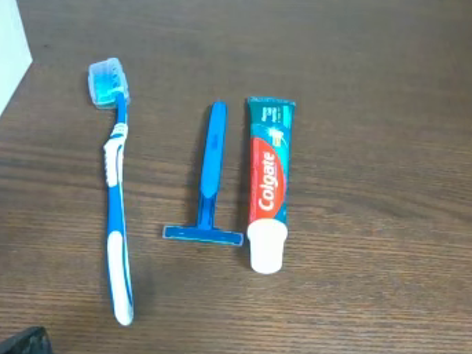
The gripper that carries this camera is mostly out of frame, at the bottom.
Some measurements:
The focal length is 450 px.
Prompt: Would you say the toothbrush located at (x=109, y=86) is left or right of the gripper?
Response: left

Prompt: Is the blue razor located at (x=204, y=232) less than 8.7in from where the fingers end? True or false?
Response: true

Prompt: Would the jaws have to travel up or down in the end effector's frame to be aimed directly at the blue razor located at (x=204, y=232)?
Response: down

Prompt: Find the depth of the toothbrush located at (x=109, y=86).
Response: roughly 12.0in

